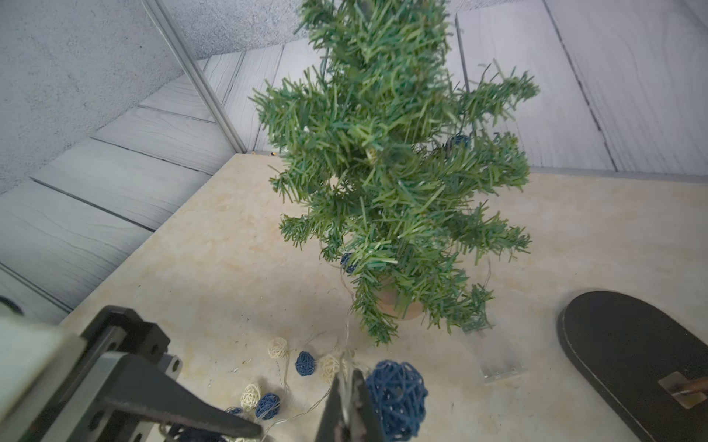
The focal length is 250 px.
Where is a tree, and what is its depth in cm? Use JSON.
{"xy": [392, 151], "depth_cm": 14.9}
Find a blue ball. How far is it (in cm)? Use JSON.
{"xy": [269, 404], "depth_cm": 32.3}
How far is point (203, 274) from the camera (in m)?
0.517
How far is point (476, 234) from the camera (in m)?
0.216
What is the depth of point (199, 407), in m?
0.125
